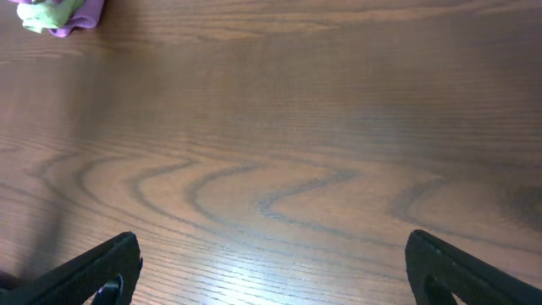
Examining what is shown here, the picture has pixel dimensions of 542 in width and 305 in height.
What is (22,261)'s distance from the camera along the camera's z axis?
1.326ft

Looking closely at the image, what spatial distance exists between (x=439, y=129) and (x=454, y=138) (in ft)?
0.05

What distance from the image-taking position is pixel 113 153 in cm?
40.1

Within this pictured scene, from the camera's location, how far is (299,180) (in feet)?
0.98

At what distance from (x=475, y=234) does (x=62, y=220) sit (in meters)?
0.51

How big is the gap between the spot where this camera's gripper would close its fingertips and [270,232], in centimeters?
20.7

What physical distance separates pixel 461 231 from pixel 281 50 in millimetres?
276

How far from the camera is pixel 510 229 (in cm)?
23.0

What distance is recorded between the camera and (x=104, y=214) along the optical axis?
37.6cm

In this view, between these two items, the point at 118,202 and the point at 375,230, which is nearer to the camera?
the point at 375,230

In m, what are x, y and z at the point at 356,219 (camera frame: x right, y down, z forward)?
(0.087, 0.067, 0.271)

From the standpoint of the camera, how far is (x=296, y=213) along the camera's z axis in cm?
29.2

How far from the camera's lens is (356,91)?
305 millimetres

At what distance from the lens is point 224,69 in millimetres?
373

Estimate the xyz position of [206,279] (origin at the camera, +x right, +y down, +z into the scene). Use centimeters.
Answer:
(-6.9, 14.2, 30.5)

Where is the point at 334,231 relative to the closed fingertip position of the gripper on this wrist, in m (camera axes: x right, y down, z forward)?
(0.067, 0.046, 0.180)

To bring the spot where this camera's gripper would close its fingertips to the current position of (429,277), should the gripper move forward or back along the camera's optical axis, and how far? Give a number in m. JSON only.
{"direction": "back", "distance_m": 0.017}

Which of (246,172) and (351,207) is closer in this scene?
(351,207)

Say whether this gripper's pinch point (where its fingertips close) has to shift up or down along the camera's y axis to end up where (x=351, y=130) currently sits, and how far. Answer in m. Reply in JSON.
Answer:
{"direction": "up", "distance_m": 0.057}

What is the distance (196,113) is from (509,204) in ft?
1.14

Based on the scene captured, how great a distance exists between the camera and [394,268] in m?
0.25

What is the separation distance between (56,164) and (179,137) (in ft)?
0.77

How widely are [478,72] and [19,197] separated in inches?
25.91

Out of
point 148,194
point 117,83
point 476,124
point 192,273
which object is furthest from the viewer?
point 117,83

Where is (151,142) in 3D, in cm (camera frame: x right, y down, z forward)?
(-16.3, -1.2, 38.2)

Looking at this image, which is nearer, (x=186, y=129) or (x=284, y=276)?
(x=284, y=276)

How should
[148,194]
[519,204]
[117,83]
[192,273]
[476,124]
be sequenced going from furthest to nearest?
[117,83] → [148,194] → [192,273] → [476,124] → [519,204]
